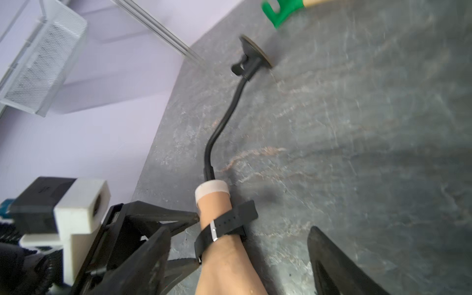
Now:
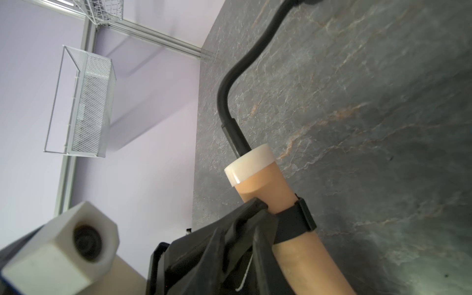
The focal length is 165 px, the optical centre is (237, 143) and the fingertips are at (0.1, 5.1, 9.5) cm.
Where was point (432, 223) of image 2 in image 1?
[292, 240]
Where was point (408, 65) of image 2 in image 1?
[309, 133]
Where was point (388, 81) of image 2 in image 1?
[297, 139]
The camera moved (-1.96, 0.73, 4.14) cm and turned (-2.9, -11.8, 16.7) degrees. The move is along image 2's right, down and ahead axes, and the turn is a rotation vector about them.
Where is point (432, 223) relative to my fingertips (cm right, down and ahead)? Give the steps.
In image 1: (292, 240)
Lens distortion: small
Corrected for the turn = (292, 240) rotated by (2.9, 11.8, -16.7) degrees = (358, 213)
Parallax in x = 358 - 432 = -74 px
Pixels from centre = 358 - 237 = 121 px
Depth = (focal length * move right - pixels from centre * move ahead) / parallax = (165 * (-1.96) - 121 * 4.14) / (-74) = (-323.4 - 500.94) / (-74) = -824.34 / (-74) = 11.1 cm
Right of the camera ≈ 13.1 cm
Down from the camera ≈ 5.1 cm
Offset = (right, down, depth) - fingertips = (13.1, 5.1, 11.1) - (0.1, 5.1, 9.5) = (13.0, 0.0, 1.6) cm
Would the fingertips close on that exact spot? no
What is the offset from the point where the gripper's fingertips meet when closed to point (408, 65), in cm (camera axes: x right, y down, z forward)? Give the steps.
In image 1: (309, 133)
Lens distortion: small
Corrected for the turn = (309, 133) rotated by (2.9, 11.8, -16.7) degrees = (346, 95)
Parallax in x = 346 - 408 = -62 px
Pixels from centre = 346 - 237 = 109 px
Depth = (focal length * move right - pixels from centre * move ahead) / parallax = (165 * (-1.96) - 109 * 4.14) / (-62) = (-323.4 - 451.26) / (-62) = -774.66 / (-62) = 12.5 cm
Right of the camera ≈ 13.1 cm
Down from the camera ≈ -5.6 cm
Offset = (right, down, depth) - fingertips = (13.1, -5.6, 12.5) - (0.1, 5.1, 9.5) = (13.0, -10.7, 3.0) cm
Would the fingertips close on that exact spot? no
